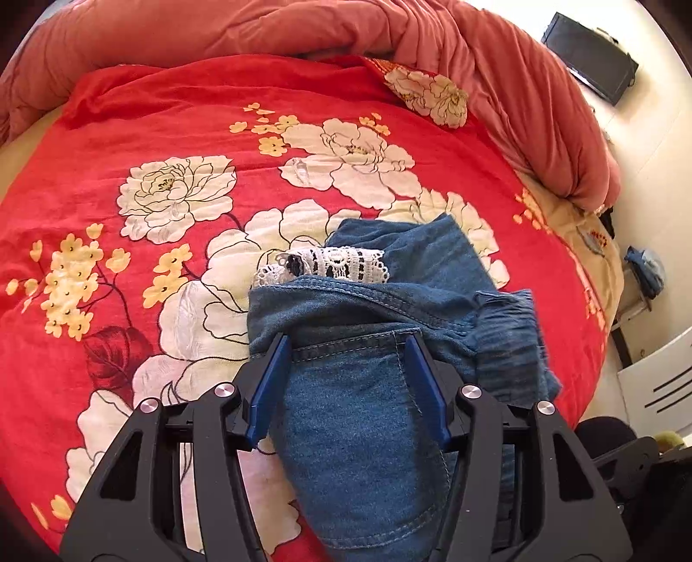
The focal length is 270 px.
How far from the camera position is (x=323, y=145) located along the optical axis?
0.27m

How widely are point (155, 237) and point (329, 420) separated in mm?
169

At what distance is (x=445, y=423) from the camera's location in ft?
0.21

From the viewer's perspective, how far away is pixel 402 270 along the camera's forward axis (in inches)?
6.90

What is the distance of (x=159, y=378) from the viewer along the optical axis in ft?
0.36

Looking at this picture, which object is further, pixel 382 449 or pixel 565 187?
pixel 565 187

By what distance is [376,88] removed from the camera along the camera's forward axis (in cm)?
37.5

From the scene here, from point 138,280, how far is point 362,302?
0.476ft

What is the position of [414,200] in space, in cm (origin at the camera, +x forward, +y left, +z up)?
(25.8, -7.0, 7.8)

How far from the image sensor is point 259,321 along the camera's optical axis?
0.12 metres

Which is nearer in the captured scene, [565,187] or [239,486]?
[239,486]

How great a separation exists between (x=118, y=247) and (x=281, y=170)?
157mm

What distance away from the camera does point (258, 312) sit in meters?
0.12

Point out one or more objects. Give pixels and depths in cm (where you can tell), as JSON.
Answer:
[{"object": "blue denim pants", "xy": [358, 389], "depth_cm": 10.8}, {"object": "pink quilt", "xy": [497, 65]}]

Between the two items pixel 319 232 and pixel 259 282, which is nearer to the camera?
pixel 259 282

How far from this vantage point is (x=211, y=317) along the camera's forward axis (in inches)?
5.52

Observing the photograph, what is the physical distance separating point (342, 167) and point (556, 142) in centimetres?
49.2

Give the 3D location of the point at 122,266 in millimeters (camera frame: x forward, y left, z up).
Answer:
(138, 156, 7)
